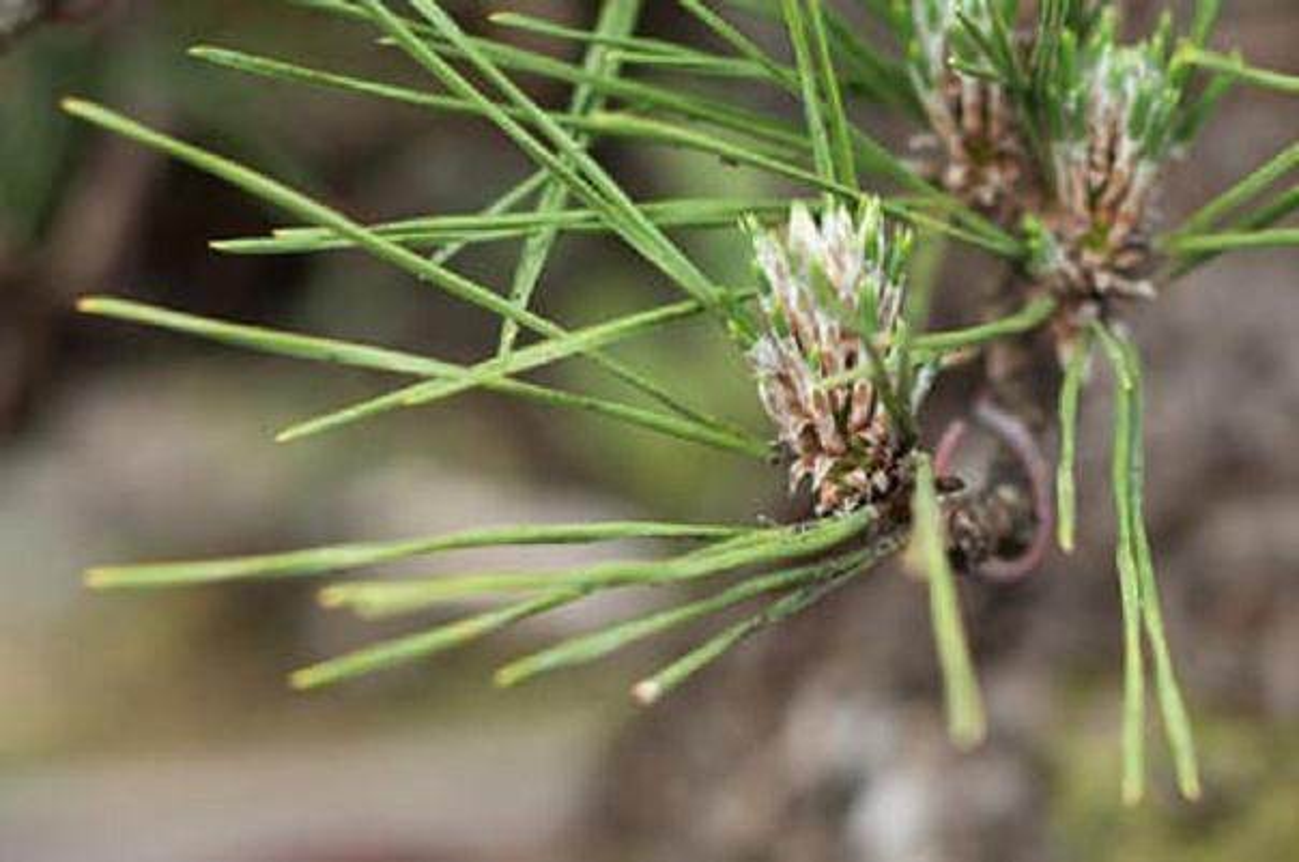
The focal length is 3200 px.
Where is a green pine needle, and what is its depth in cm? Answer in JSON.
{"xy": [945, 613], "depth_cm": 31.1}
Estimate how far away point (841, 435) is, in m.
0.389
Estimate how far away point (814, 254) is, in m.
0.387
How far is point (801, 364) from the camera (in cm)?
38.9
